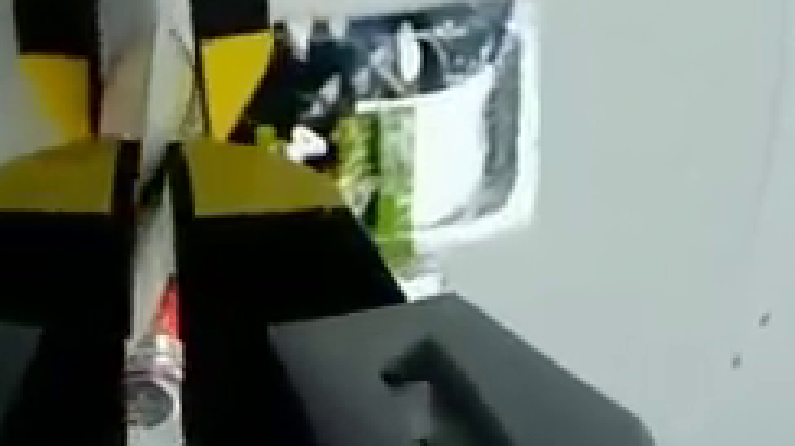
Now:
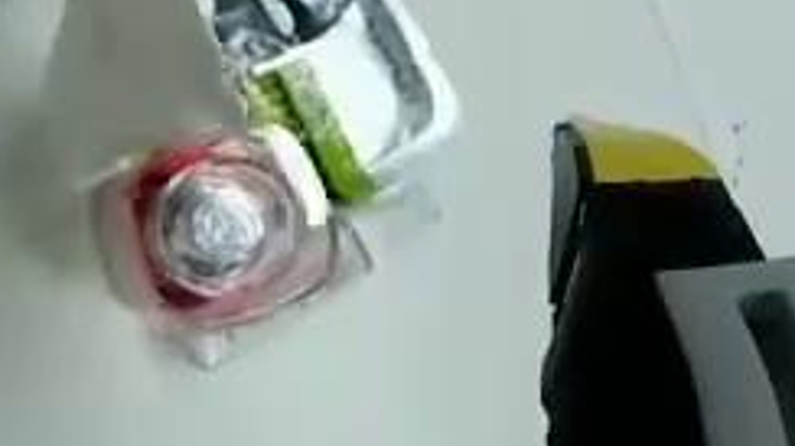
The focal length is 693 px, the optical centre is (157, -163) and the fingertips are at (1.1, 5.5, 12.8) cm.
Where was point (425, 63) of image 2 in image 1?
[525, 151]
